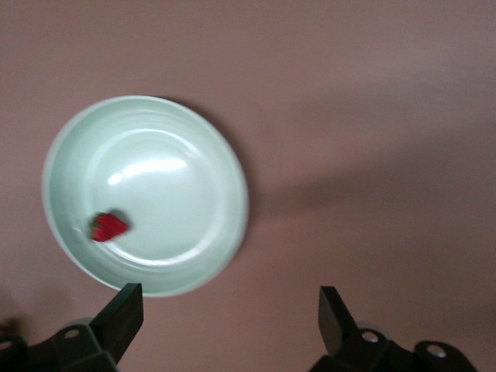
Would making a life-size cutout of the small red strawberry located at (105,226) as large as the plate located at (142,158) really is require scaling it up? yes
Should a rope on the plate located at (142,158) be pulled rightwards to centre it in the frame? yes
To drag the plate located at (142,158) toward the centre of the photo, which way should it be pulled, right or left? right
